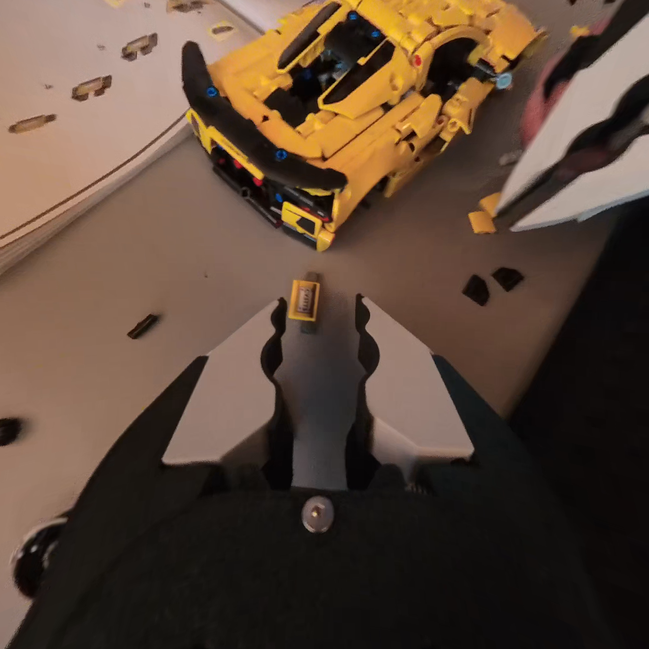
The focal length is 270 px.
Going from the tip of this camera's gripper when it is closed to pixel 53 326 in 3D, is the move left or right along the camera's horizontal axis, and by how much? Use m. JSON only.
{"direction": "left", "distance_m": 0.149}

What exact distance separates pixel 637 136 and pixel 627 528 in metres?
0.184

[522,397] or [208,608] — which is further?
[522,397]

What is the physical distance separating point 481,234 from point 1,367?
301 millimetres

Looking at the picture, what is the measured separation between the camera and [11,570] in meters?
0.121

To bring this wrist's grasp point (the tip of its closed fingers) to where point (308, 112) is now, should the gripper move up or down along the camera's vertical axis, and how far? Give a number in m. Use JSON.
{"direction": "up", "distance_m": 0.097}

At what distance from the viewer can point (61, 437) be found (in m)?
0.137

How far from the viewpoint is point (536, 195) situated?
216mm

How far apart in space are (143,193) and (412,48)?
0.177 metres

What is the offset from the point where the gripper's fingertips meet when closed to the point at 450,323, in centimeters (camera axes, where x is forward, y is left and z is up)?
(2.5, -8.2, -1.4)

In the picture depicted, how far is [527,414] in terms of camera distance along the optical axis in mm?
159

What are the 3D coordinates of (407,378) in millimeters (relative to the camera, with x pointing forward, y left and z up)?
(84, -26, -17)

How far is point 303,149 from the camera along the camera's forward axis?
0.137m

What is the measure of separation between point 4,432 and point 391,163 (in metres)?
0.238

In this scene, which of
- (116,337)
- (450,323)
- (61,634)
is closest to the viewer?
(61,634)

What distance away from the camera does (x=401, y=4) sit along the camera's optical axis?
0.151 m

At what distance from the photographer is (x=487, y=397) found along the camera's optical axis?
0.551ft

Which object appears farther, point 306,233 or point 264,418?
point 306,233

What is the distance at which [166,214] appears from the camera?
174 mm

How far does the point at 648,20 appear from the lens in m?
0.112

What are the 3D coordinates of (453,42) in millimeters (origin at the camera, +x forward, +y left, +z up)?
(182, -86, 188)

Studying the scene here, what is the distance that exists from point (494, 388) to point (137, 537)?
0.605 feet

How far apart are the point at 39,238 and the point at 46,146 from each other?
6.4 cm

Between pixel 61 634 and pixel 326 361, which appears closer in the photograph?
pixel 61 634

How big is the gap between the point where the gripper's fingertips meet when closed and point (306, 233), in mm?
43

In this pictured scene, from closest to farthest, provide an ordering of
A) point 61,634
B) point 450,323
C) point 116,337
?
point 61,634 → point 116,337 → point 450,323

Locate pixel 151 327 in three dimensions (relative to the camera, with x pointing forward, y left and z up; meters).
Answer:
(0.156, 0.099, -0.002)
